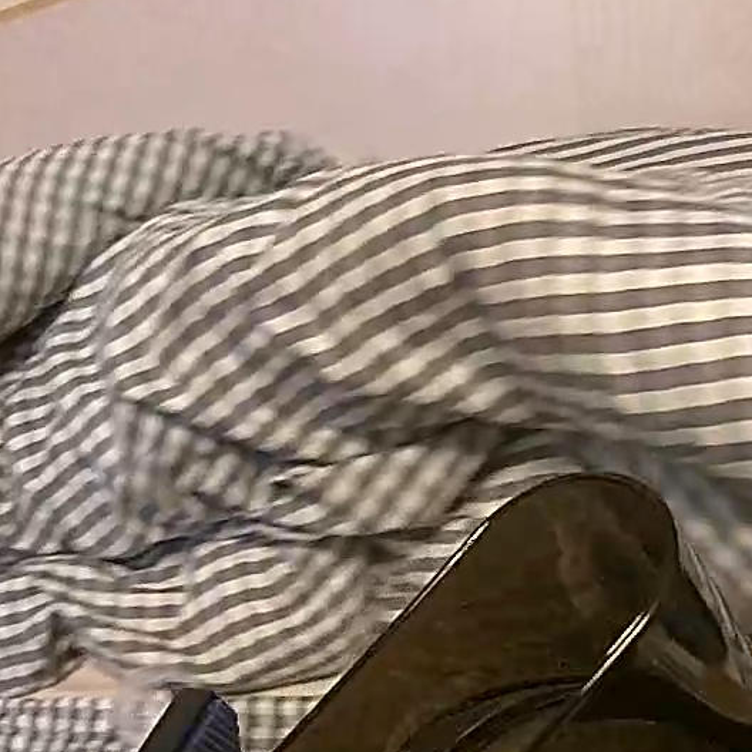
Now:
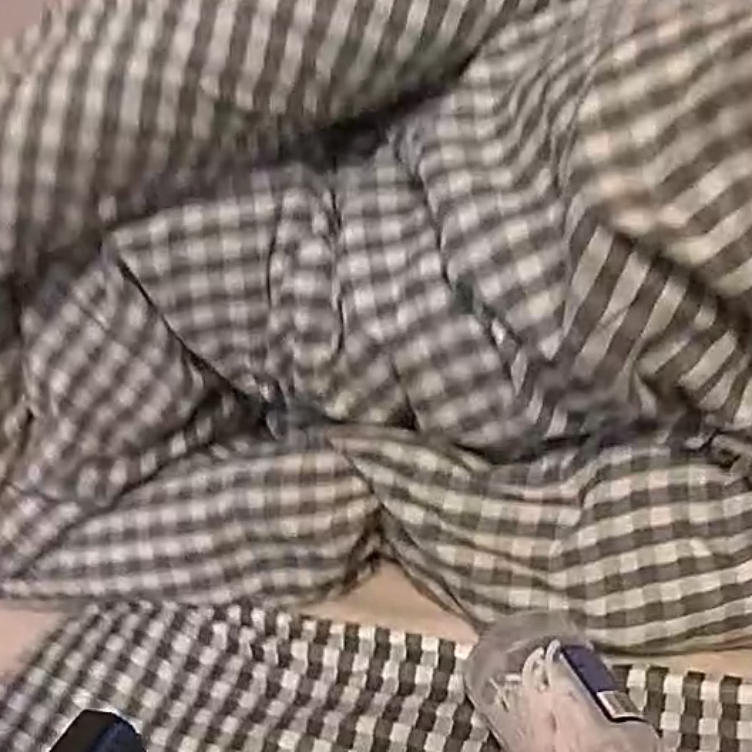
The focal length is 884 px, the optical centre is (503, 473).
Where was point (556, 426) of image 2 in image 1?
[155, 535]
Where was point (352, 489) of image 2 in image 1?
[40, 600]
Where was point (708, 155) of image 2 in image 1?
[183, 338]
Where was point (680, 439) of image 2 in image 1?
[235, 530]
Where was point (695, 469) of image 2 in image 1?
[253, 550]
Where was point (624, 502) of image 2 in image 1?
[208, 581]
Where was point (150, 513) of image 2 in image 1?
out of view
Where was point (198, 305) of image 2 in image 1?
out of view
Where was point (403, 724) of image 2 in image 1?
out of view
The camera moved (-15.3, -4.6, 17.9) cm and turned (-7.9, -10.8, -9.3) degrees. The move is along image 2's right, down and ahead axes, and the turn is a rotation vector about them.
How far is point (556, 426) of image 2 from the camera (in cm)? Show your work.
Match in image 1: (155, 535)
Lens distortion: too large to triangulate
Depth by eye ~ 43.1 cm
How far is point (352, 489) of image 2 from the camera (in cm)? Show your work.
Match in image 1: (40, 600)
Lens distortion: too large to triangulate
Depth by eye ~ 46.9 cm
